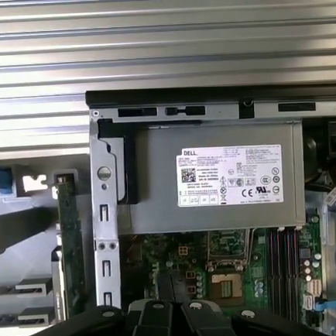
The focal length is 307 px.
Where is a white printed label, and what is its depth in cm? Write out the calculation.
Position in the image: (230, 176)
Opposite edges: (176, 178), (282, 173)
Size in pixels = sqrt((282 - 176)^2 + (178 - 173)^2) = 106 px
Physical size ≈ 7.8 cm
Depth = focal length * physical size / size in pixels = 307 * 7.8 / 106 = 22.6 cm
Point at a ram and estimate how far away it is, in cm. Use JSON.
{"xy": [70, 247], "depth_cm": 31.9}
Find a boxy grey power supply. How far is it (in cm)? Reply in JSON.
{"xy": [156, 182], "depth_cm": 22.2}
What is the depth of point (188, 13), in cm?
37.2
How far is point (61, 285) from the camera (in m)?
0.301
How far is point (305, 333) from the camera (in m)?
0.098
